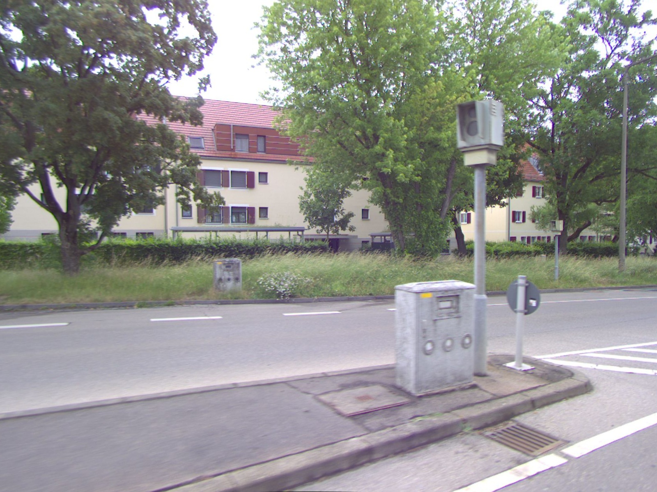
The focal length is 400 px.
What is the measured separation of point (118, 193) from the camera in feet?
45.1

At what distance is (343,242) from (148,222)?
1643cm

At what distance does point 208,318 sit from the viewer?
8.53 m

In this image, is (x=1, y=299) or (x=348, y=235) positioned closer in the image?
(x=1, y=299)

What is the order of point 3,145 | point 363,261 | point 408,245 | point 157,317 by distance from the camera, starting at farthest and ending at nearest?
point 408,245 → point 363,261 → point 3,145 → point 157,317

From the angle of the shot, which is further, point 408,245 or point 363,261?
point 408,245

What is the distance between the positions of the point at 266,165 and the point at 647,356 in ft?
98.6

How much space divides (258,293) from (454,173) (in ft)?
37.3

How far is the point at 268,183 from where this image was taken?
33.7m

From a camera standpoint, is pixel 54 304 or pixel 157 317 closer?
pixel 157 317

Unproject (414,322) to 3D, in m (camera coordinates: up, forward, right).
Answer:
(-0.69, 3.83, 0.80)

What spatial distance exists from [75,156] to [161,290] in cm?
427

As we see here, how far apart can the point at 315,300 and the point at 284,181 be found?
23.6 meters

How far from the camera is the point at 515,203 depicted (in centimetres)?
4784

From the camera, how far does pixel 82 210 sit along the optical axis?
13.6m

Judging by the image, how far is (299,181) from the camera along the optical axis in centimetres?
3473

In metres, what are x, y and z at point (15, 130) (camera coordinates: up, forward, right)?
(3.56, 12.61, -10.06)

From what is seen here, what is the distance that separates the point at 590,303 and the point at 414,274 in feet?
17.7

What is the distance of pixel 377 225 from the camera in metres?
37.9

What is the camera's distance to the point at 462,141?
4.44m

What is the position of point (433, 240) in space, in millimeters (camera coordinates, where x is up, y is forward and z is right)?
(221, 18405, 4689)

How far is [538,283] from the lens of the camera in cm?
1734

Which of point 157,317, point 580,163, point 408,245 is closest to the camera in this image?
point 157,317
